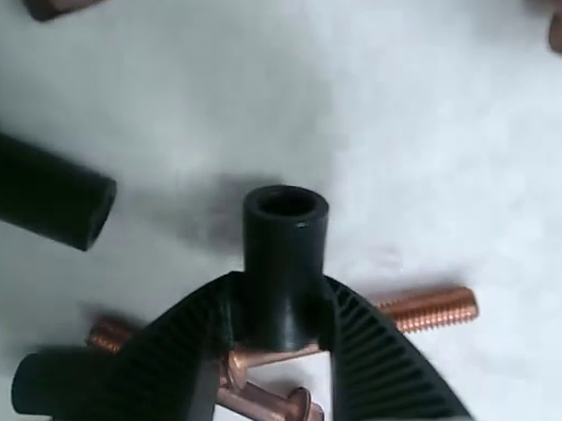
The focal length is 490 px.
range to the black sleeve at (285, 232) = 102 millimeters
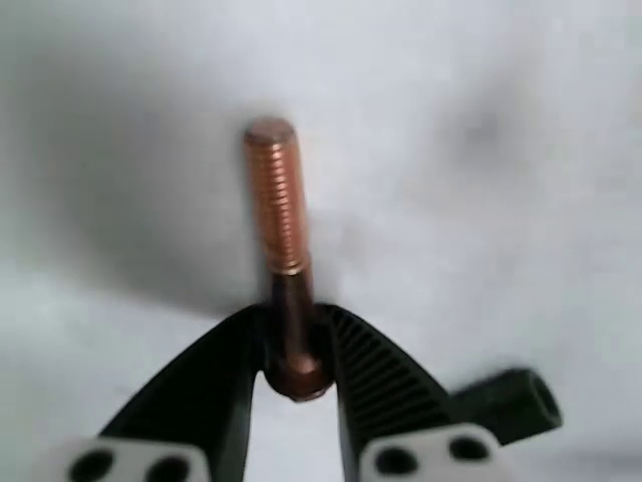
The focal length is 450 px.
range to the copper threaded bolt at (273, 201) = 98 millimeters
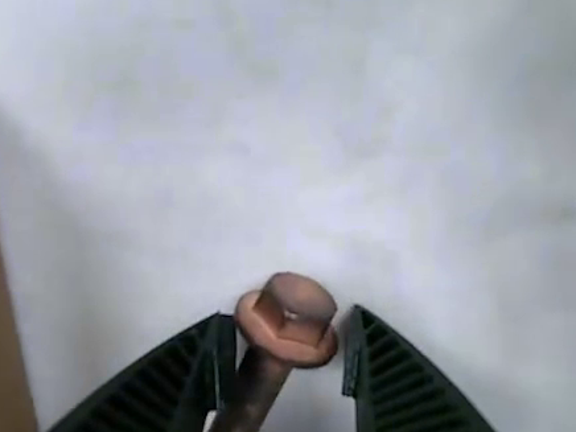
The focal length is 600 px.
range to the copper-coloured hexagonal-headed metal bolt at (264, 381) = 127 millimeters
